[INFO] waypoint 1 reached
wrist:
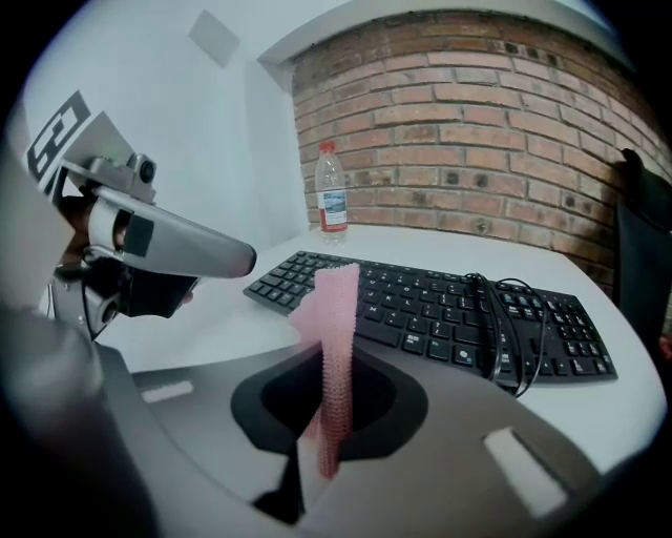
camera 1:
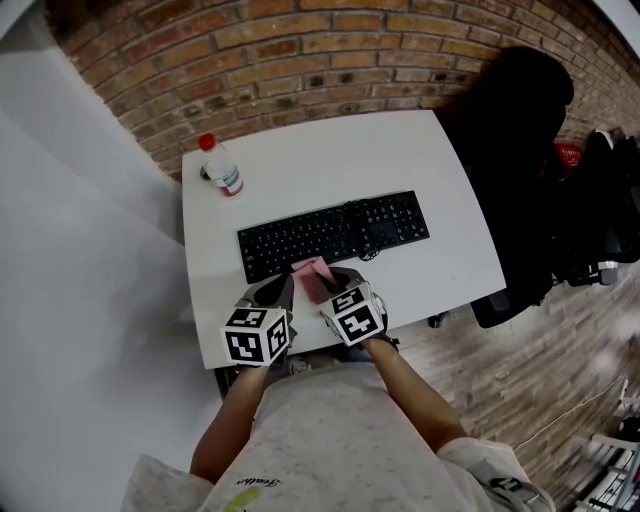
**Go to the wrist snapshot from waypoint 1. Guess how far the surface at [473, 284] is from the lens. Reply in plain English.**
It's roughly 14.5 centimeters from the lens.

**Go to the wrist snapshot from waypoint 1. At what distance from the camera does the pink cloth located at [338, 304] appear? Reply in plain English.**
Around 9.0 centimeters.

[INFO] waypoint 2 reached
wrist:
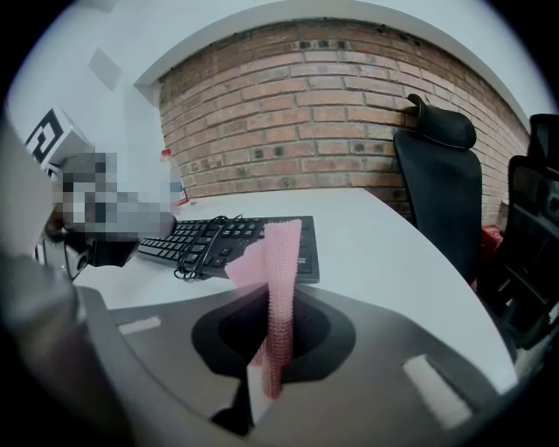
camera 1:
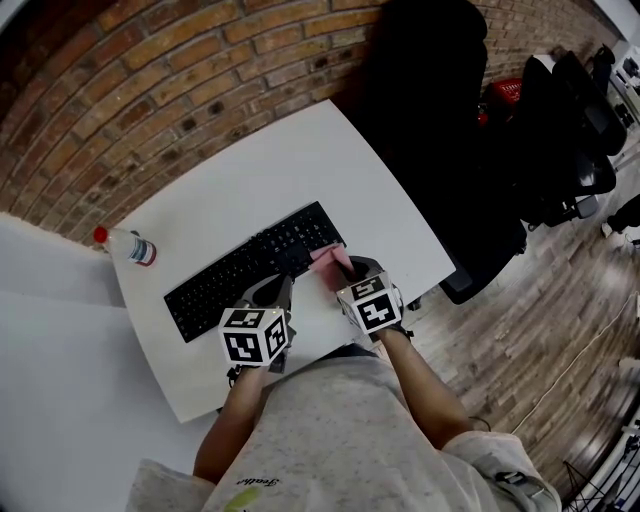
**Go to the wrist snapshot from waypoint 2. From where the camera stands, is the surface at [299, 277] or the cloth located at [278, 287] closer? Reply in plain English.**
The cloth located at [278, 287] is closer to the camera.

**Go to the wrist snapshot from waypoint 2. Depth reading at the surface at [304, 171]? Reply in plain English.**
It's 47.3 centimeters away.

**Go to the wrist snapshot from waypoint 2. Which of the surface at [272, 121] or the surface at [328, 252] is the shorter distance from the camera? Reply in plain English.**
The surface at [328, 252] is closer to the camera.

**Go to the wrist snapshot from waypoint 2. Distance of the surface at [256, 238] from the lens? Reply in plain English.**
Estimated at 18.4 centimeters.

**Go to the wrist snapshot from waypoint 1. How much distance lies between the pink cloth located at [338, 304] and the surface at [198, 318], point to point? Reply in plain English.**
Around 23.0 centimeters, point to point.

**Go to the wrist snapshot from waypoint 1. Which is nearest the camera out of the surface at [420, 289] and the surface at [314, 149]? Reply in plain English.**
The surface at [420, 289], I think.

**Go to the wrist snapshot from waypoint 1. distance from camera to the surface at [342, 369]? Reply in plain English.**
Estimated at 7.6 centimeters.

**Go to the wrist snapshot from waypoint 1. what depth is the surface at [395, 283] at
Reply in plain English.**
I'd say 17.1 centimeters.

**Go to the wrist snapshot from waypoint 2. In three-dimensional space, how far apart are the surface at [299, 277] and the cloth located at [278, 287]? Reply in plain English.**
Somewhere around 4.7 centimeters.

